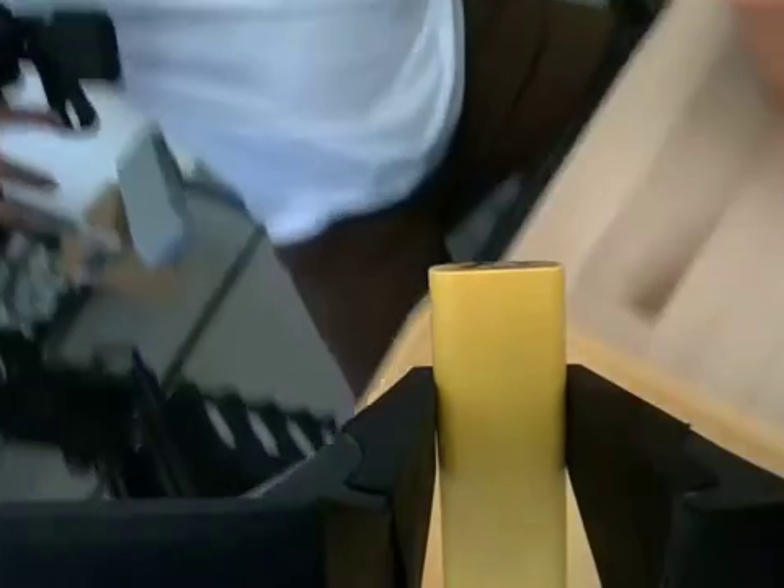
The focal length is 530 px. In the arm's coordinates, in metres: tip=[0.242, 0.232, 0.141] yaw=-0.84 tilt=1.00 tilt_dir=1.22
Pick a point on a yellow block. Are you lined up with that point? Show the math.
Yellow block: at (498, 302)
Where the gripper would land if lowered vertically: (500, 386)
Error right in the image ≈ 0.013 m
Error up in the image ≈ 0.007 m
Image right, in the arm's axes = (cos(yaw), sin(yaw)) = (cos(-0.84), sin(-0.84)) = (0.667, -0.745)
Image up, in the arm's axes = (-sin(yaw), cos(yaw)) = (0.745, 0.667)
Move = error right · image right + error up · image up = 0.013 · (0.667, -0.745) + 0.007 · (0.745, 0.667) = (0.014, -0.005) m
New position = tip + move = (0.242, 0.232) + (0.014, -0.005) = (0.256, 0.227) m
Length of the move = √(0.014² + (-0.005)²) = 0.015 m
Lined up (within 0.02 m)? 0.015 < 0.02, so yes
